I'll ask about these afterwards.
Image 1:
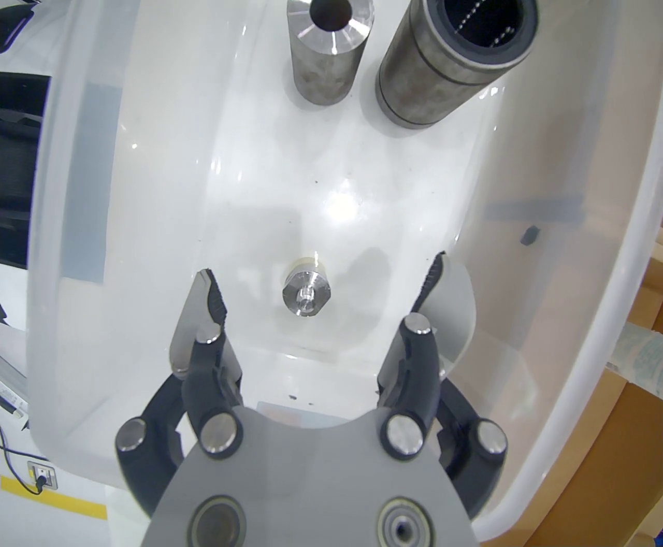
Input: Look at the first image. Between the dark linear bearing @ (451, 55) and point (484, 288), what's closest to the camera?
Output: the dark linear bearing @ (451, 55)
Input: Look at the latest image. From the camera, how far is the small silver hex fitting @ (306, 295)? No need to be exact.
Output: 0.13 m
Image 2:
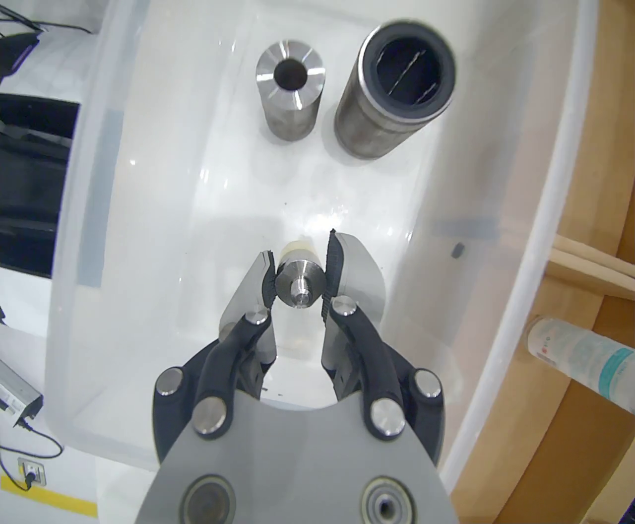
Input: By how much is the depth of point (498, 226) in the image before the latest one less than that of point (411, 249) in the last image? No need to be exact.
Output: 0.05 m
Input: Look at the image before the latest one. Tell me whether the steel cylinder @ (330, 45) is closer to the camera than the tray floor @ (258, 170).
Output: yes
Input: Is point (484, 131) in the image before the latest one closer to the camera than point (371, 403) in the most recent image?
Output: no
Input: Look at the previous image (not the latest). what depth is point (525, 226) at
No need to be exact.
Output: 0.12 m
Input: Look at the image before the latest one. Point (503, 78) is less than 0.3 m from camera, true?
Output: yes
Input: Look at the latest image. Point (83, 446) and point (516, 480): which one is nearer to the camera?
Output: point (83, 446)
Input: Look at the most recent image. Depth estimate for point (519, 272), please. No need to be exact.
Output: 0.10 m
